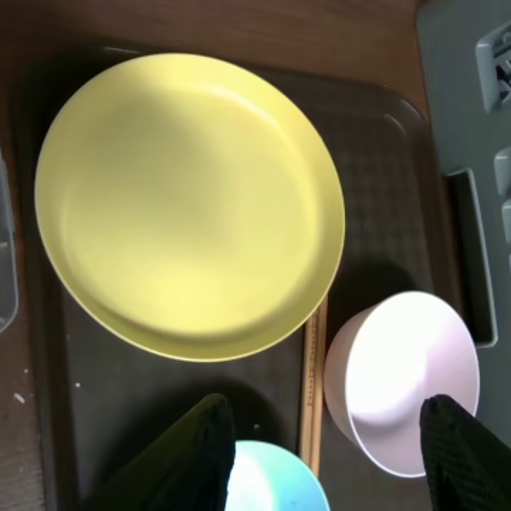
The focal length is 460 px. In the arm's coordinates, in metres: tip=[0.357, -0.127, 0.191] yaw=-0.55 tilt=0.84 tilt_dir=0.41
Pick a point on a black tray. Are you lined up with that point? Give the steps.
Black tray: at (115, 391)
Where the gripper would land if it went straight down: (132, 372)
Offset right in the picture ~ -0.008 m
Offset up in the picture ~ -0.010 m
Picture right, in the arm's axes = (cos(yaw), sin(yaw)) = (cos(-0.55), sin(-0.55)) = (0.853, -0.523)
Picture up, in the arm's axes = (-sin(yaw), cos(yaw)) = (0.523, 0.853)
Move = offset right * picture right + offset up * picture up = -0.008 * (0.853, -0.523) + (-0.010) * (0.523, 0.853) = (-0.012, -0.004) m
Goal = tip + move = (0.357, -0.127) + (-0.012, -0.004) = (0.345, -0.131) m
Distance to move = sqrt((-0.012)**2 + (-0.004)**2) = 0.013 m
Lined up (within 0.02 m)? 0.013 < 0.02, so yes
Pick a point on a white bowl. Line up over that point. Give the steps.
White bowl: at (402, 352)
Where the gripper would land if it went straight down: (132, 372)
Offset right in the picture ~ 0.191 m
Offset up in the picture ~ 0.013 m
Picture right, in the arm's axes = (cos(yaw), sin(yaw)) = (cos(-0.55), sin(-0.55)) = (0.853, -0.523)
Picture up, in the arm's axes = (-sin(yaw), cos(yaw)) = (0.523, 0.853)
Move = offset right * picture right + offset up * picture up = 0.191 * (0.853, -0.523) + 0.013 * (0.523, 0.853) = (0.170, -0.089) m
Goal = tip + move = (0.357, -0.127) + (0.170, -0.089) = (0.527, -0.216) m
Distance to move = sqrt(0.170**2 + (-0.089)**2) = 0.192 m
Lined up before the move (within 0.02 m)? 0.192 >= 0.02, so no
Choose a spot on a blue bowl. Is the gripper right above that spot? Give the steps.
Blue bowl: at (273, 483)
Where the gripper would land if it went straight down: (132, 372)
Offset right in the picture ~ 0.081 m
Offset up in the picture ~ -0.064 m
Picture right, in the arm's axes = (cos(yaw), sin(yaw)) = (cos(-0.55), sin(-0.55)) = (0.853, -0.523)
Picture up, in the arm's axes = (-sin(yaw), cos(yaw)) = (0.523, 0.853)
Move = offset right * picture right + offset up * picture up = 0.081 * (0.853, -0.523) + (-0.064) * (0.523, 0.853) = (0.036, -0.097) m
Goal = tip + move = (0.357, -0.127) + (0.036, -0.097) = (0.393, -0.224) m
Distance to move = sqrt(0.036**2 + (-0.097)**2) = 0.103 m
Lined up (within 0.02 m)? 0.103 >= 0.02, so no
